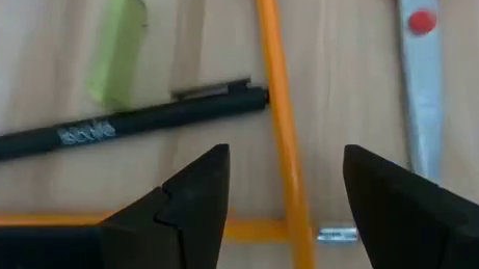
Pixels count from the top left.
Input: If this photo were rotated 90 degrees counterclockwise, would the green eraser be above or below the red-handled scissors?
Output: below
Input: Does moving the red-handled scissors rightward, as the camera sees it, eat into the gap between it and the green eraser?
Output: no
